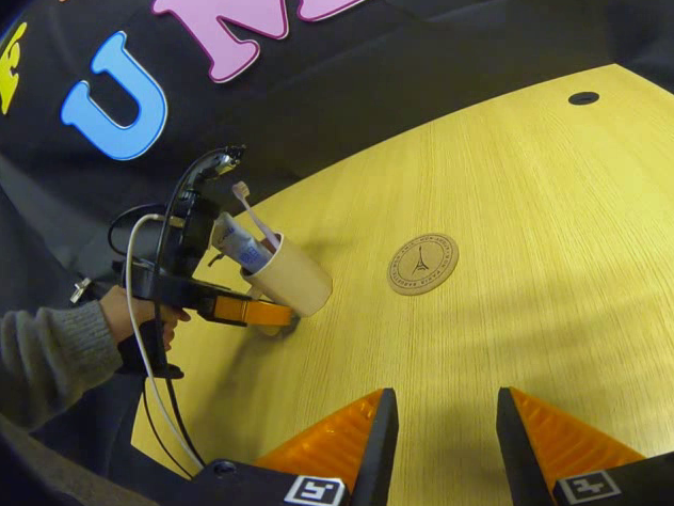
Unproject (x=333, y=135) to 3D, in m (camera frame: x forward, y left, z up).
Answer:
(0.691, 0.019, 0.280)

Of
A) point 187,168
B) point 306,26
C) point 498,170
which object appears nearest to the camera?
point 498,170

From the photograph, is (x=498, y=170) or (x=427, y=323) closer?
(x=427, y=323)

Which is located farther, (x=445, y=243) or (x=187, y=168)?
(x=187, y=168)

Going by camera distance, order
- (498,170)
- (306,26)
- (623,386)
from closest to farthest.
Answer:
1. (623,386)
2. (498,170)
3. (306,26)

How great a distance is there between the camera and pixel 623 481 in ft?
0.151

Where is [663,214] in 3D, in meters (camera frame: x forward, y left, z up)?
(0.209, -0.299, 0.042)

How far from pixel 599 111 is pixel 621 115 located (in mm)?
39

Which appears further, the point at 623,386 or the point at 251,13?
the point at 251,13

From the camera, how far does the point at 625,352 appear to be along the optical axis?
0.174 m

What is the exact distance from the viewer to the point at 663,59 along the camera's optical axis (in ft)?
1.034

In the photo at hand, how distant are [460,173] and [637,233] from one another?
0.922ft

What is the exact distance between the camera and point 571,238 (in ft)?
0.892

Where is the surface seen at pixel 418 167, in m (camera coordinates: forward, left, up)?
(0.544, -0.131, 0.164)

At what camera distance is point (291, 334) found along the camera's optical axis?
1.482 ft

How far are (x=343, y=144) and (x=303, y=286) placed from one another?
420 mm

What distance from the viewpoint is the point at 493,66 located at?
1.641ft

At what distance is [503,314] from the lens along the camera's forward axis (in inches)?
10.74

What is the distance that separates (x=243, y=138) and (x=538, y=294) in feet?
2.220

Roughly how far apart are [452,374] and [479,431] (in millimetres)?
65

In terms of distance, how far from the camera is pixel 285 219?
72.4 cm

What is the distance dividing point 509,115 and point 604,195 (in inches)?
11.60

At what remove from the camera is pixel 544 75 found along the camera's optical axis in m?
0.486
